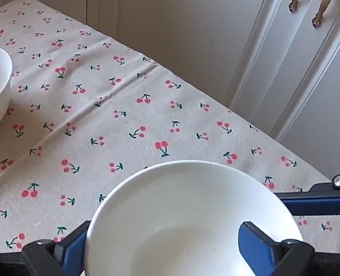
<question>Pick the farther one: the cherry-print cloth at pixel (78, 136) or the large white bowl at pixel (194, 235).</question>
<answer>My answer is the cherry-print cloth.</answer>
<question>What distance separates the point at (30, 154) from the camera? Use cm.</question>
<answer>25.3 cm, roughly.</answer>
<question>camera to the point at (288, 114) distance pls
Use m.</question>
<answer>About 0.703 m.</answer>
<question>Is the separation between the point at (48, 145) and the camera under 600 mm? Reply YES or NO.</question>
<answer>YES</answer>
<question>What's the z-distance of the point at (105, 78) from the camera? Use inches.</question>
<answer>13.0 in or so.</answer>
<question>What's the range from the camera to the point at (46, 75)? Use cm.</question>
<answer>I'd say 31.7 cm.</answer>
